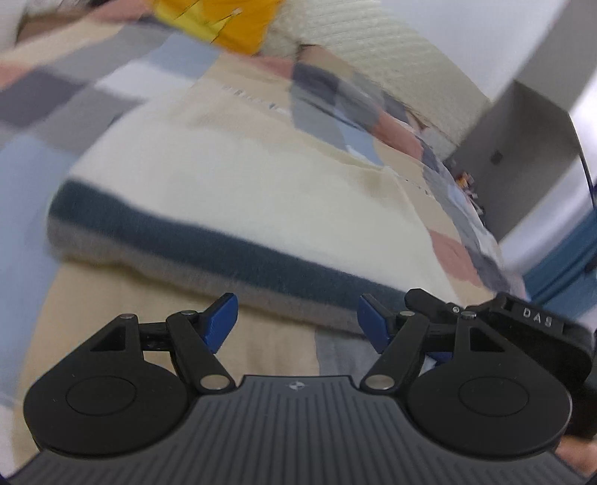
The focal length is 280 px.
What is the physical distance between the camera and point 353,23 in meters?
0.959

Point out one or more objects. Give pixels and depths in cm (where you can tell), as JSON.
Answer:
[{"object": "patchwork bedspread", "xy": [93, 97], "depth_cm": 32.4}, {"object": "grey cabinet", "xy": [522, 157], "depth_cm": 131.5}, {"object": "folded cream sweater", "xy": [238, 179]}]

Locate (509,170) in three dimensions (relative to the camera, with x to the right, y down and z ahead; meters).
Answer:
(1.363, -0.418, 1.406)

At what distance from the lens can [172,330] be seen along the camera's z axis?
0.086 m

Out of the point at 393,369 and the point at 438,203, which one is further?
the point at 438,203

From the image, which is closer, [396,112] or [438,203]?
[438,203]

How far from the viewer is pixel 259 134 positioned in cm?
38.1

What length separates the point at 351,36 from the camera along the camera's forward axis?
0.998 metres

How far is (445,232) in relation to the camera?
726 mm

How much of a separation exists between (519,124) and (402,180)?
1.305 metres

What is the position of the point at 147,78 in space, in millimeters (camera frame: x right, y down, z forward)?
(-309, -321, 448)

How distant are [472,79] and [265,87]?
1248mm

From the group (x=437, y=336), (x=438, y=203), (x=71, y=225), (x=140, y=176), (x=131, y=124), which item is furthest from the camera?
(x=438, y=203)

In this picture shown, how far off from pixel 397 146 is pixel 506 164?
1106mm

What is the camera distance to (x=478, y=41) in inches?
39.78

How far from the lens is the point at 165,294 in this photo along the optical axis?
0.685ft

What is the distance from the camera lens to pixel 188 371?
0.064m

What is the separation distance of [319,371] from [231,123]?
0.328 meters
